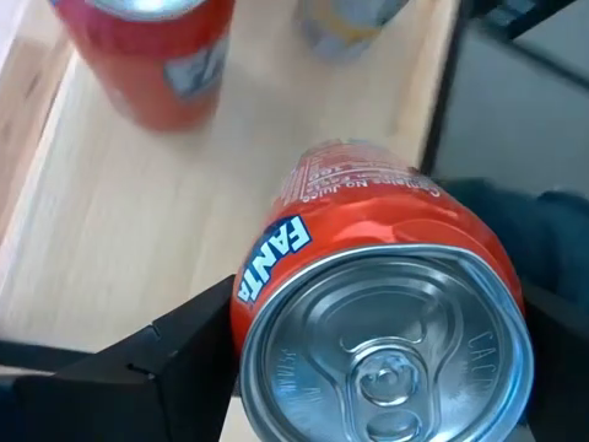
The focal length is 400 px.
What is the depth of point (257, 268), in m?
0.078
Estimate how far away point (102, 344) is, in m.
0.221
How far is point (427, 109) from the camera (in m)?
0.472
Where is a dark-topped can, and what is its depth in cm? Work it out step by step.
Location: (381, 329)
Edge pixels: (234, 291), (519, 291)
Span in the image = 519 - 234 = 285 px
Actual span ≈ 5.5 cm
Distance from the camera = focal length * actual span / span in the image = 400 * 5.5 / 285 = 7.7 cm
